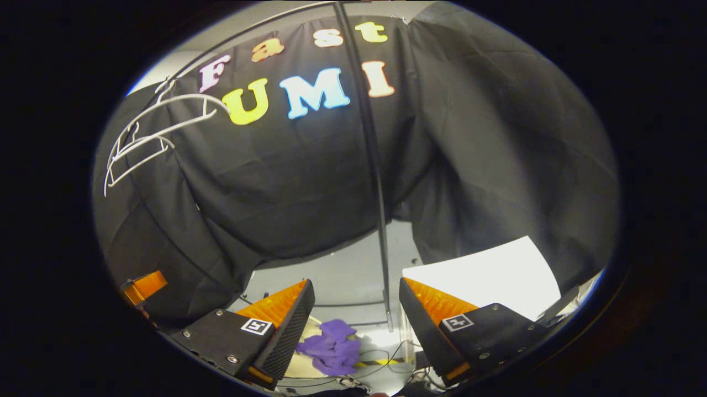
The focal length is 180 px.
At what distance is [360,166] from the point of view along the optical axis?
121.7cm

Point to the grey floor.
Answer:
[353,281]

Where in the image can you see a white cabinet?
(485, 275)

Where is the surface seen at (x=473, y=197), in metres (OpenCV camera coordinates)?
(0.591, -0.033, 0.737)

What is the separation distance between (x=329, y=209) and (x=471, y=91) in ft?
4.183

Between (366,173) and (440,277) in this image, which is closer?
(440,277)

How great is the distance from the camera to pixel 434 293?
0.108m

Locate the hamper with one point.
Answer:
(301, 364)

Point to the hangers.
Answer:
(149, 138)

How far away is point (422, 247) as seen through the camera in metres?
1.216

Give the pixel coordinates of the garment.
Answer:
(332,347)

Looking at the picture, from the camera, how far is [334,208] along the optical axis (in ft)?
4.437

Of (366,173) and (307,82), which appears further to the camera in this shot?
(366,173)

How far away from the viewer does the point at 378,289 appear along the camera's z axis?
3.337 feet

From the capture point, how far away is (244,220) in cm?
121.0

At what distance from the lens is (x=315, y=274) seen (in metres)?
1.236

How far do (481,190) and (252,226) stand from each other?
5.126ft

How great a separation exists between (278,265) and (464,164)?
162.6cm

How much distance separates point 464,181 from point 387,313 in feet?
3.042

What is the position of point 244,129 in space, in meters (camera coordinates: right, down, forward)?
(-0.752, -0.568, 0.946)

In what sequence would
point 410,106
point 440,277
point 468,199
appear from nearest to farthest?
point 440,277 < point 468,199 < point 410,106

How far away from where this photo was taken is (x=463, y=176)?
774mm
